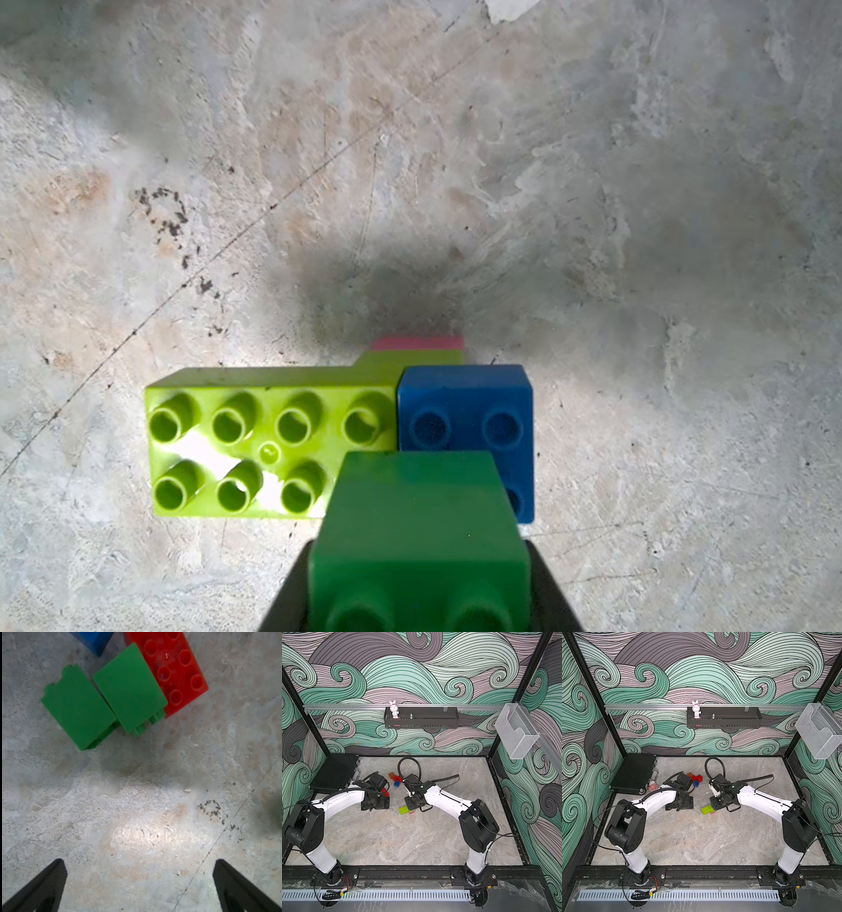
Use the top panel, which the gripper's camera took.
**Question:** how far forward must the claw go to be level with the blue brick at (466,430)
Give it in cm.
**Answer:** roughly 2.8 cm

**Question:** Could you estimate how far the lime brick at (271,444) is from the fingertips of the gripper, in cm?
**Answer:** roughly 4.9 cm

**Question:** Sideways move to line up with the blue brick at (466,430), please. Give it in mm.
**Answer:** right 13 mm

